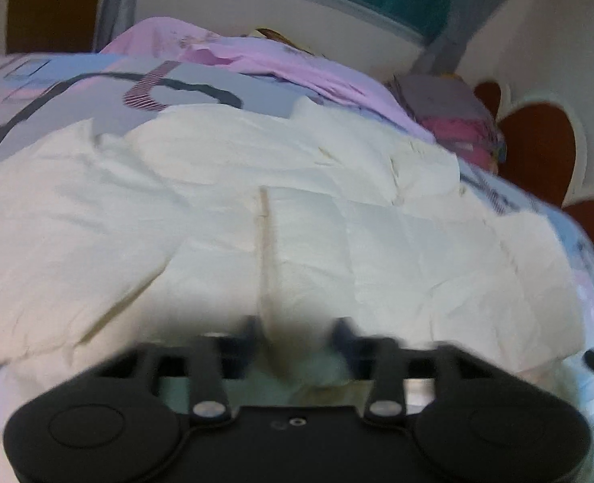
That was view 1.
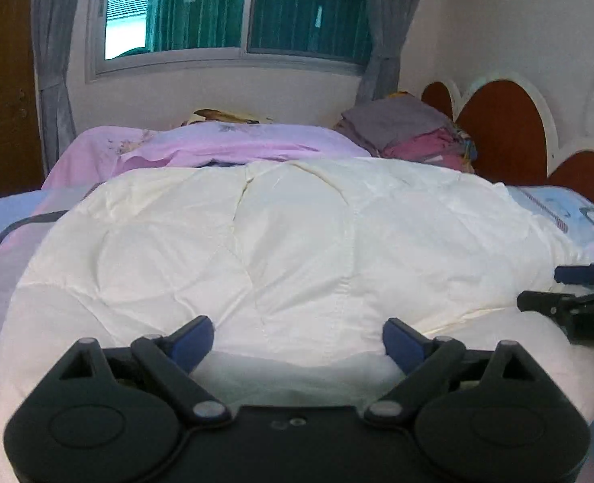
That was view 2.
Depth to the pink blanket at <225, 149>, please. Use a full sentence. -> From the viewpoint of this photo, the pink blanket at <225, 149> is 20.3 inches away.
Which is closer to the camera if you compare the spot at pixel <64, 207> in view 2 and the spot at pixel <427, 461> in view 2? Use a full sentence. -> Comparing the spot at pixel <64, 207> in view 2 and the spot at pixel <427, 461> in view 2, the smaller distance from the camera belongs to the spot at pixel <427, 461> in view 2.
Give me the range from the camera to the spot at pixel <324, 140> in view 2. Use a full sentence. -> The spot at pixel <324, 140> in view 2 lies at roughly 24.8 inches from the camera.
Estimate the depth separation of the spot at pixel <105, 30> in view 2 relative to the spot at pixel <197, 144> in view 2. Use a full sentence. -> The spot at pixel <105, 30> in view 2 is farther from the camera than the spot at pixel <197, 144> in view 2 by 19.9 inches.
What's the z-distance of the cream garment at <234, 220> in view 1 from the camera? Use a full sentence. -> The cream garment at <234, 220> in view 1 has a depth from the camera of 7.4 inches.
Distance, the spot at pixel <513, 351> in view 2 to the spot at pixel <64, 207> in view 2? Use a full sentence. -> The distance of the spot at pixel <513, 351> in view 2 from the spot at pixel <64, 207> in view 2 is about 16.7 inches.
